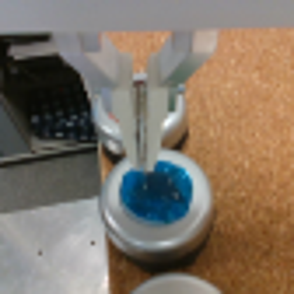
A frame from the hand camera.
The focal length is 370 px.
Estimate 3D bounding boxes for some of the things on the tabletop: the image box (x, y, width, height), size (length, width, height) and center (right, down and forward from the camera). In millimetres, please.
silver metal bowl: [102, 150, 112, 116], [64, 61, 40], [7, 41, 225] mm

